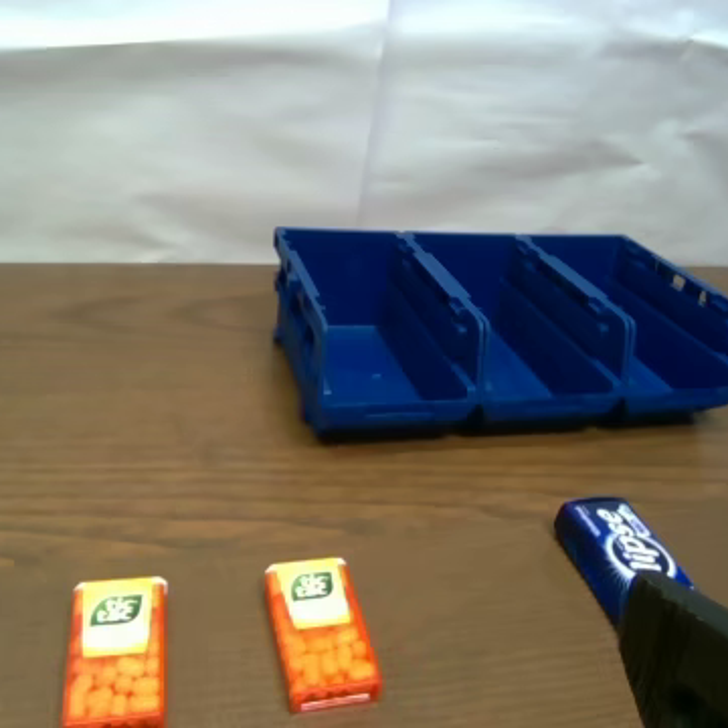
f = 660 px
Break down the path from the hand to the orange boxes near (122, 654) into its three gripper-frame parts. In cm, please. Digits only. Use signs: + is right and up and forward.

-7.3, -14.0, 10.3

